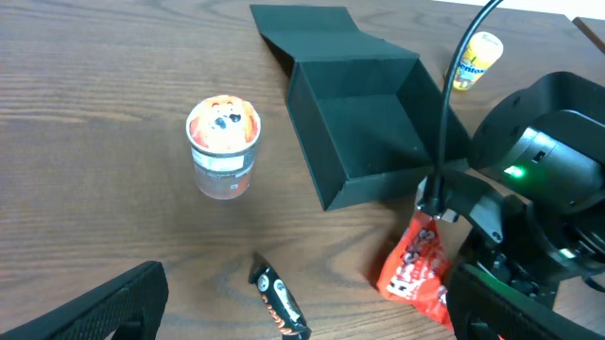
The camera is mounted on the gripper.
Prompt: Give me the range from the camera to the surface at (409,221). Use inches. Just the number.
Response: 15.9

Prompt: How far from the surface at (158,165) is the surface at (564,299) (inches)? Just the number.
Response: 21.3

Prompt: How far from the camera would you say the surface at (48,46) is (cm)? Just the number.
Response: 41.5

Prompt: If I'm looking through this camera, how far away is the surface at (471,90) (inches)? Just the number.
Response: 22.9

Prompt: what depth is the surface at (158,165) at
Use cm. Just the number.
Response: 36.3

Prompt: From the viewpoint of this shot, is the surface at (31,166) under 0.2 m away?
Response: no

